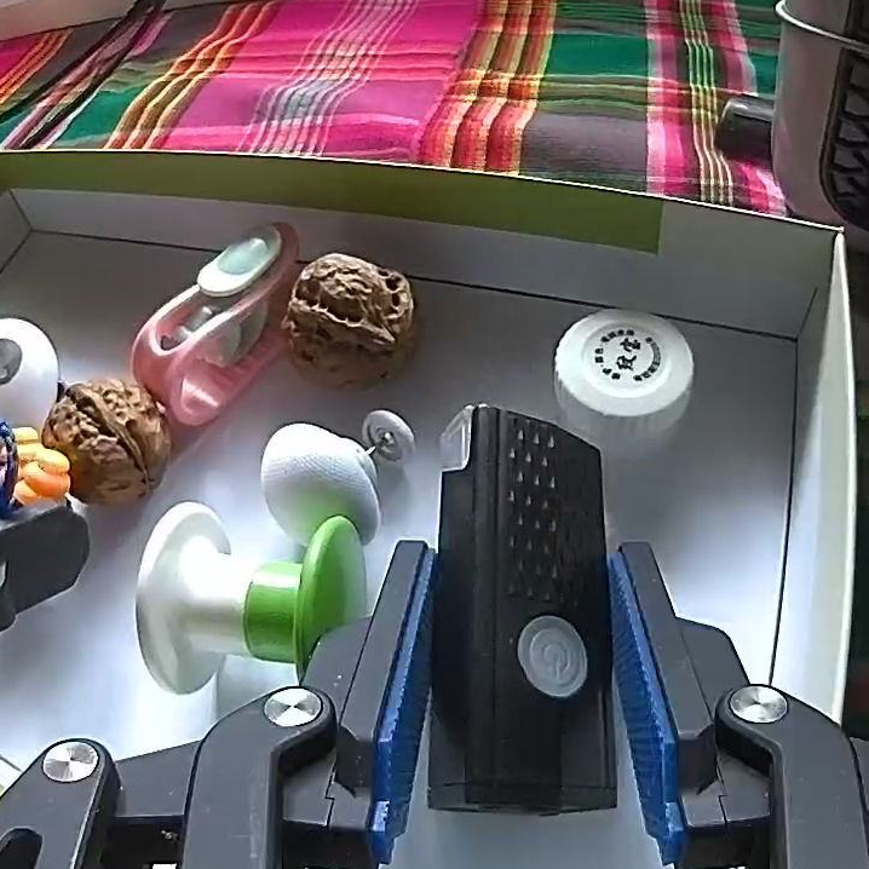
teleop here, will the walnut charm at <349, 316> fit between the pads at 1 centimetre open? Write 1 for yes and 0 for no.
0
Looking at the picture, what's the actual width of the white round cap at <625, 370> in cm?
2.6 centimetres
Roughly how far is the round grey button at <551, 644> from the white round cap at <625, 370> in the actual scene in cm?
5.6 centimetres
What is the distance between the camera and the walnut charm at <349, 316> in cm?
14.4 centimetres
